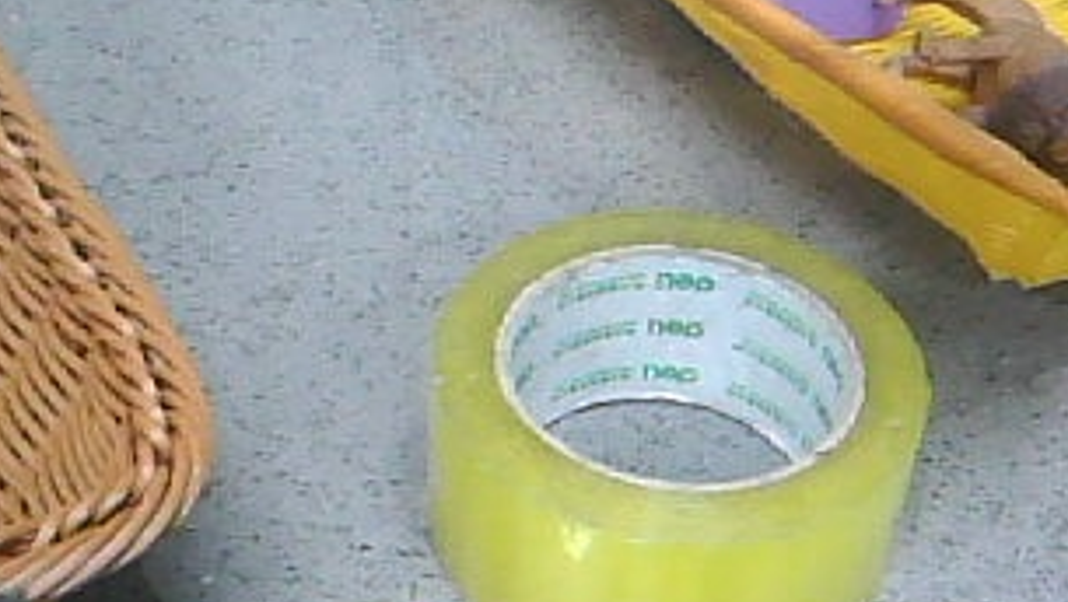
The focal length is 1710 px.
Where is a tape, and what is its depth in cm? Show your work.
Pixel: (628, 579)
Edge pixels: (432, 418), (907, 486)
Size in the image = sqrt((907 - 432)^2 + (486 - 418)^2) = 480 px
Actual size: about 10.1 cm
Depth = focal length * actual size / size in the image = 1710 * 10.1 / 480 = 36.0 cm
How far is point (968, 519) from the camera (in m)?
0.417
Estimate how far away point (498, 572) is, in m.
0.363
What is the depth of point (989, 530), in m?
0.414
